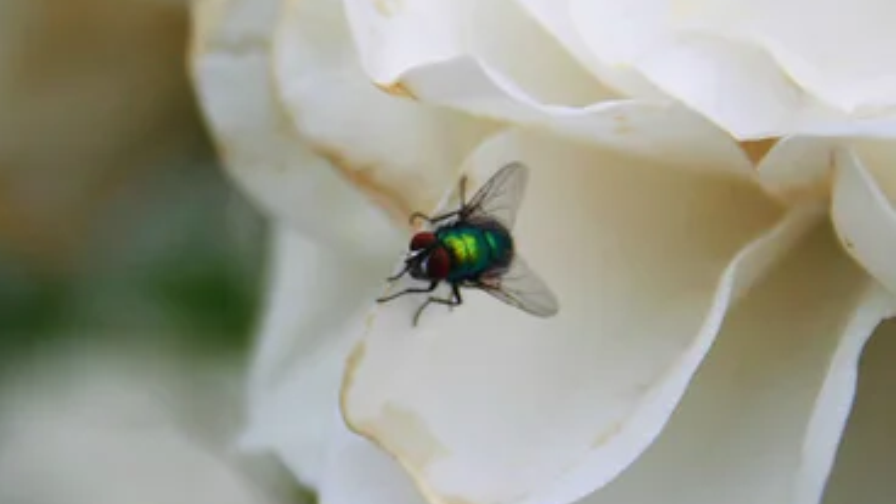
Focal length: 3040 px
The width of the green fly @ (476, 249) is 8 mm.
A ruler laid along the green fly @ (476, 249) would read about 12 mm.
